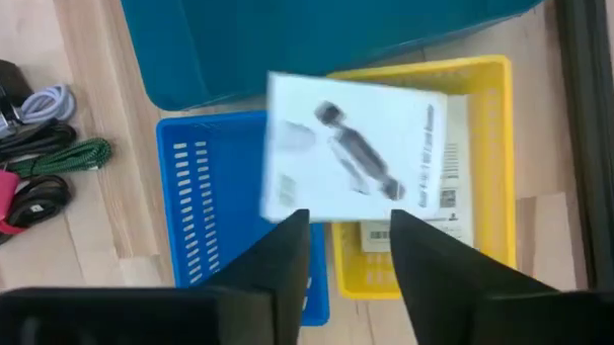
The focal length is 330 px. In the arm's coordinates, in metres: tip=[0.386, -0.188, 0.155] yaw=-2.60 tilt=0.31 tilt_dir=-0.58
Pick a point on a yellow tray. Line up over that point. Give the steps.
Yellow tray: pixel (476, 77)
Going straight down, the gripper lands at: (359, 183)
Gap right in the picture ≈ 0.074 m
Gap up in the picture ≈ 0.067 m
Picture right, in the arm's axes = (cos(yaw), sin(yaw)) = (cos(-2.60), sin(-2.60)) = (-0.857, -0.516)
Picture up, in the arm's axes = (-sin(yaw), cos(yaw)) = (0.516, -0.857)
Move = gap right · picture right + gap up · picture up = 0.074 · (-0.857, -0.516) + 0.067 · (0.516, -0.857) = (-0.029, -0.096) m
New position = tip + move = (0.386, -0.188) + (-0.029, -0.096) = (0.357, -0.284) m
Distance to move = √((-0.029)² + (-0.096)²) = 0.100 m
Lined up before moving (within 0.02 m)? 0.100 ≥ 0.02, so no
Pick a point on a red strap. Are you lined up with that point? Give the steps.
Red strap: pixel (10, 230)
Going straight down, the gripper lands at: (359, 183)
Gap right in the picture ≈ -0.324 m
Gap up in the picture ≈ -0.057 m
Picture right, in the arm's axes = (cos(yaw), sin(yaw)) = (cos(-2.60), sin(-2.60)) = (-0.857, -0.516)
Picture up, in the arm's axes = (-sin(yaw), cos(yaw)) = (0.516, -0.857)
Move = gap right · picture right + gap up · picture up = -0.324 · (-0.857, -0.516) + (-0.057) · (0.516, -0.857) = (0.248, 0.216) m
New position = tip + move = (0.386, -0.188) + (0.248, 0.216) = (0.634, 0.028) m
Distance to move = √(0.248² + 0.216²) = 0.329 m
Lined up (within 0.02 m)? 0.329 ≥ 0.02, so no
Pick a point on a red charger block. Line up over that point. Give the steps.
Red charger block: pixel (6, 179)
Going straight down, the gripper lands at: (359, 183)
Gap right in the picture ≈ -0.306 m
Gap up in the picture ≈ -0.008 m
Picture right, in the arm's axes = (cos(yaw), sin(yaw)) = (cos(-2.60), sin(-2.60)) = (-0.857, -0.516)
Picture up, in the arm's axes = (-sin(yaw), cos(yaw)) = (0.516, -0.857)
Move = gap right · picture right + gap up · picture up = -0.306 · (-0.857, -0.516) + (-0.008) · (0.516, -0.857) = (0.258, 0.165) m
New position = tip + move = (0.386, -0.188) + (0.258, 0.165) = (0.644, -0.023) m
Distance to move = √(0.258² + 0.165²) = 0.306 m
Lined up before moving (within 0.02 m)? 0.306 ≥ 0.02, so no
